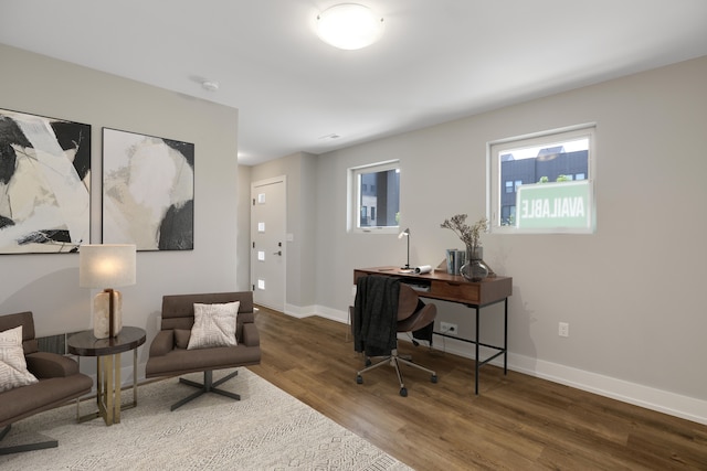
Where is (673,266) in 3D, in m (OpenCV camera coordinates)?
(2.30, 0.22, 2.55)

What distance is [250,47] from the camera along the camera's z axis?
2.39 metres

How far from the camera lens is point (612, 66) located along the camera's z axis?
259 centimetres

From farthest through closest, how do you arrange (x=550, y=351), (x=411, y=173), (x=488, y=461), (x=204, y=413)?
1. (x=411, y=173)
2. (x=550, y=351)
3. (x=204, y=413)
4. (x=488, y=461)

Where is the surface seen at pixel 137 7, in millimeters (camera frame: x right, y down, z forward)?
(-1202, -1273, 1979)

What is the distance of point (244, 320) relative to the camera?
3012mm

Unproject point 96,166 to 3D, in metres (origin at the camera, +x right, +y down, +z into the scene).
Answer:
(-1.98, -0.54, 2.75)

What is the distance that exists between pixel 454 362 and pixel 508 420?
110 centimetres

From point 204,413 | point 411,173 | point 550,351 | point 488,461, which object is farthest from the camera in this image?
point 411,173

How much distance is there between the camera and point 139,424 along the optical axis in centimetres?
233

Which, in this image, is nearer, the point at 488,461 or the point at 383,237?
the point at 488,461

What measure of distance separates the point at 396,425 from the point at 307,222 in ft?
11.3

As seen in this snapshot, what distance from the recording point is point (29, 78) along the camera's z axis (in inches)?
97.0

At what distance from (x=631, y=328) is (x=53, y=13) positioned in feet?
14.4

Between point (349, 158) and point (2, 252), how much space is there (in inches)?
144

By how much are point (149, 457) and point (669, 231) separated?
3.70 m

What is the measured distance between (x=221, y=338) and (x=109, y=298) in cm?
79

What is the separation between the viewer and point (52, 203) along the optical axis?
2551 millimetres

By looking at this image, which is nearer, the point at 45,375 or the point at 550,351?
the point at 45,375

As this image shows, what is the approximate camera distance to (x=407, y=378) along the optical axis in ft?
10.2

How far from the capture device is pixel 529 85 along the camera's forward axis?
2916 mm

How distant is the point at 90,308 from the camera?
273 centimetres
